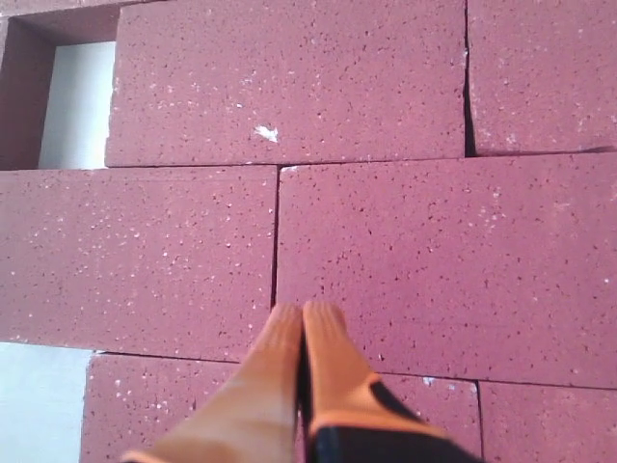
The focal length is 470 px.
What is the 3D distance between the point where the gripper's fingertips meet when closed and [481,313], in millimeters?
164

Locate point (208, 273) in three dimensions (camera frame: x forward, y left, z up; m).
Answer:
(0.296, 0.061, -0.038)

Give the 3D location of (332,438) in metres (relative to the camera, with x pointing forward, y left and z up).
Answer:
(0.064, -0.003, -0.030)

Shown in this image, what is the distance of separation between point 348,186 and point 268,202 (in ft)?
0.165

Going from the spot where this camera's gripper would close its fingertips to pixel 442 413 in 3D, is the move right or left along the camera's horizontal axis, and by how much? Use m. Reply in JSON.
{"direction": "right", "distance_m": 0.071}

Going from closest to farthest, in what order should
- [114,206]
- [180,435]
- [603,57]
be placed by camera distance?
1. [180,435]
2. [603,57]
3. [114,206]

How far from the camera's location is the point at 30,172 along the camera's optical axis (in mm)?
341

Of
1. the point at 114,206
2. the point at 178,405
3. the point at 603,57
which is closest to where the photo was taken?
the point at 603,57

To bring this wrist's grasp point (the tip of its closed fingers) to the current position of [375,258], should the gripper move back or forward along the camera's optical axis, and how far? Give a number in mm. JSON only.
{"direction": "forward", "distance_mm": 151}

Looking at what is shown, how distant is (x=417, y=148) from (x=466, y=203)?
42mm

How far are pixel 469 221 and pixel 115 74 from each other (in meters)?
0.255

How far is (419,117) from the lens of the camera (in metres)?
0.277

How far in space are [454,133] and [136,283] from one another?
21.7 centimetres

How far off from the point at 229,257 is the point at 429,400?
13.9 cm

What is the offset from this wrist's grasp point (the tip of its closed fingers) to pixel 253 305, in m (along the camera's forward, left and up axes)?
(0.165, 0.032, -0.024)

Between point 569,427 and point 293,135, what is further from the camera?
point 293,135

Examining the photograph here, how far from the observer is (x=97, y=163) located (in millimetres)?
385

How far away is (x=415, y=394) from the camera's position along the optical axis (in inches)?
10.01

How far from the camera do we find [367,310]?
26.8 cm

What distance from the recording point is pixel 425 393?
0.253 m

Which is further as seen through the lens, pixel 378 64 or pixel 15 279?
pixel 15 279

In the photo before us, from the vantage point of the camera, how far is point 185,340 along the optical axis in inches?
11.53

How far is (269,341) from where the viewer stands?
94mm

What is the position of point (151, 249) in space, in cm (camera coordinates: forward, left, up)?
(30.8, 10.0, -2.4)

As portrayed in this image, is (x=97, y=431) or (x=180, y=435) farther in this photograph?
(x=97, y=431)

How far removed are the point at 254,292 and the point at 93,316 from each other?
0.366 feet

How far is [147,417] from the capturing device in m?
0.291
